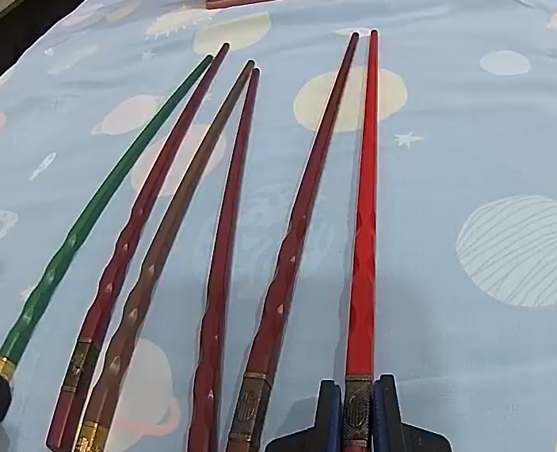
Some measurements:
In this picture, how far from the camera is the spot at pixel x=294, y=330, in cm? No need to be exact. I'd estimate 14 centimeters.
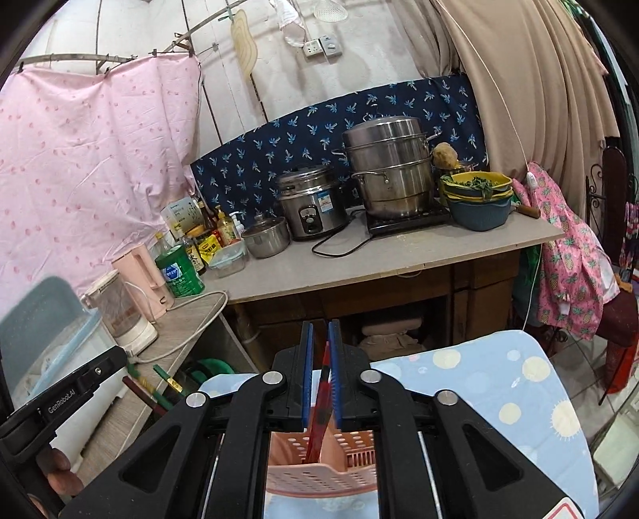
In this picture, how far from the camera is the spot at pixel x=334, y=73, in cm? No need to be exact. I'd estimate 92 centimeters.
